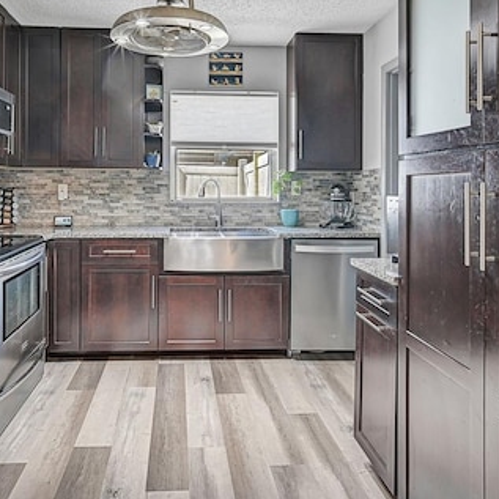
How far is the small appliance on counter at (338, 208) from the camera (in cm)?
404.7
